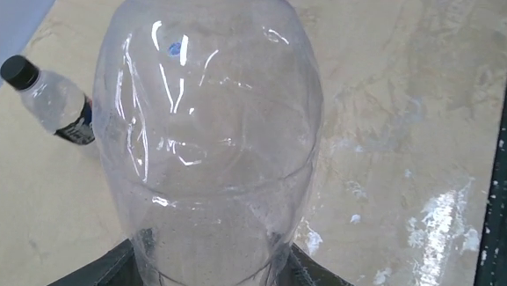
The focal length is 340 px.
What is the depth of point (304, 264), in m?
0.11
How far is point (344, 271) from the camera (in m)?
0.32
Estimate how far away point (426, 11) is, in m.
0.41
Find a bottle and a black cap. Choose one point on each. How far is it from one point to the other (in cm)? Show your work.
Bottle: at (51, 96), depth ≈ 34.9 cm
Black cap: at (18, 71), depth ≈ 31.8 cm
Gap across the image ≈ 2.2 cm
Depth gap = 34.9 - 31.8 = 3.1 cm
Total distance = √(gap across the image² + depth gap²) = √(2.2² + 3.1²) = 3.8 cm
